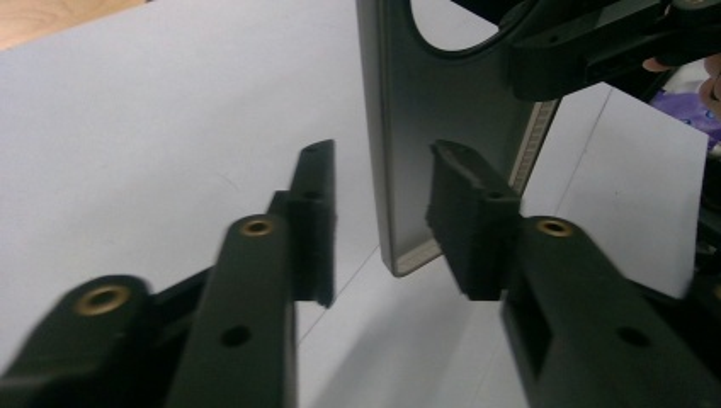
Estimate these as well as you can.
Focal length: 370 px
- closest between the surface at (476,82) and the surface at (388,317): The surface at (476,82).
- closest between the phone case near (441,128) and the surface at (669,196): The phone case near (441,128).
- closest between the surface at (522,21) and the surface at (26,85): The surface at (522,21).
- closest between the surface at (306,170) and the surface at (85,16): The surface at (306,170).
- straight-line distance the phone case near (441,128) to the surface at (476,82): 2.0 centimeters.
